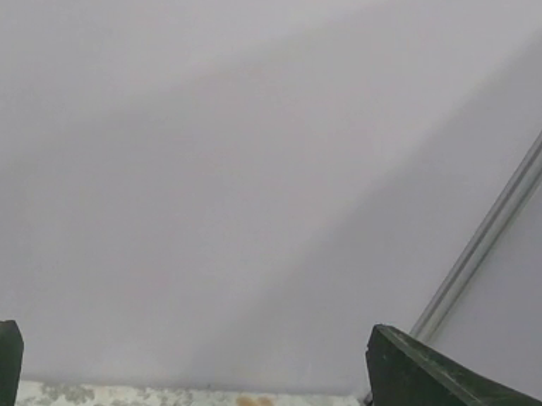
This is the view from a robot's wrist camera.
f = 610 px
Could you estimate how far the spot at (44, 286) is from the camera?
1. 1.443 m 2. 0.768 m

2. 0.768 m

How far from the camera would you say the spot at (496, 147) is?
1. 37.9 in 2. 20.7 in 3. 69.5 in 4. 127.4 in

1. 37.9 in

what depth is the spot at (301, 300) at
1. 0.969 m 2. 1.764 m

1. 0.969 m

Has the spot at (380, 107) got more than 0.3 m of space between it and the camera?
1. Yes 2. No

1. Yes

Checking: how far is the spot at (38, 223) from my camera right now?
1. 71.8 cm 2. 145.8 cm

1. 71.8 cm

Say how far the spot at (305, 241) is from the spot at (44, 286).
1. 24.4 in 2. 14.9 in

2. 14.9 in

